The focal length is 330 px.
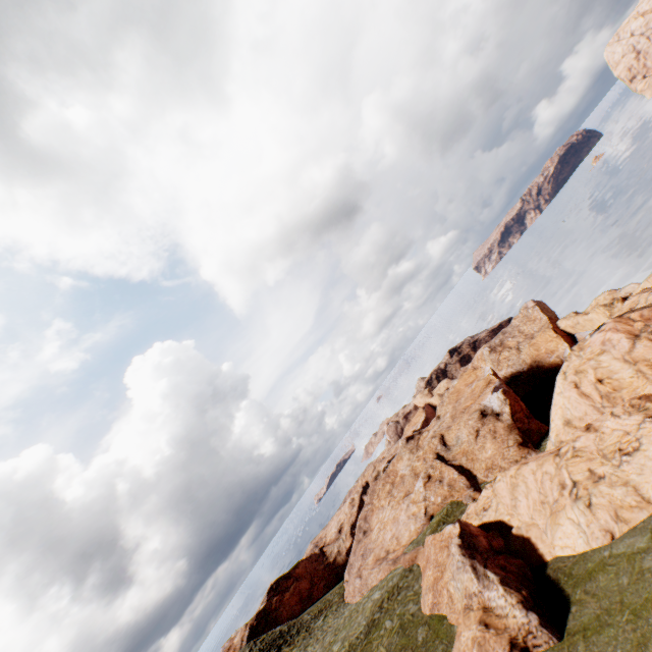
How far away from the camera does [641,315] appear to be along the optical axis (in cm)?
2283

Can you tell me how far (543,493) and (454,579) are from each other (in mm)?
7518

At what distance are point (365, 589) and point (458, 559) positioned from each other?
2252 centimetres

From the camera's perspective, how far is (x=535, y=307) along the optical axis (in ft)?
211

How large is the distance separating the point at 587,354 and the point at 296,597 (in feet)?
188

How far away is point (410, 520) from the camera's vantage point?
129 ft

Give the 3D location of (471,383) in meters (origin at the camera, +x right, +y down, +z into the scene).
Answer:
(24.16, 9.58, 54.25)

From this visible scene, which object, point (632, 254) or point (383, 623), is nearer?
point (383, 623)

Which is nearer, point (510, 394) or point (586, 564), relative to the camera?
point (586, 564)

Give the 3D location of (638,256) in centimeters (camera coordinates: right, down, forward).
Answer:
(5543, -1239, 5788)

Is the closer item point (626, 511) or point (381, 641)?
point (626, 511)

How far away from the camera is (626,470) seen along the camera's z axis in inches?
627

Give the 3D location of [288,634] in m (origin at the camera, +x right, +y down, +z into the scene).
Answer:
(-4.58, 37.99, 40.19)

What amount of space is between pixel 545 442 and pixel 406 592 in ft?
62.7

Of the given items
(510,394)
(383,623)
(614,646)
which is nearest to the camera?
(614,646)

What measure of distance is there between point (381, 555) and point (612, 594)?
32.0 meters

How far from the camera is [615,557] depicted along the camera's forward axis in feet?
45.8

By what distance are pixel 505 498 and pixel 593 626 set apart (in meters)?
12.4

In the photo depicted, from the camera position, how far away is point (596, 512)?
16.0 metres

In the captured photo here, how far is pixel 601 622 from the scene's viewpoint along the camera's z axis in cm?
1185

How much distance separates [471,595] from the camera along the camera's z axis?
17297 millimetres

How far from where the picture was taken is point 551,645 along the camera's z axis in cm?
1292

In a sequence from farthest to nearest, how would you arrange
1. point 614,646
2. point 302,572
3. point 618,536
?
point 302,572 → point 618,536 → point 614,646
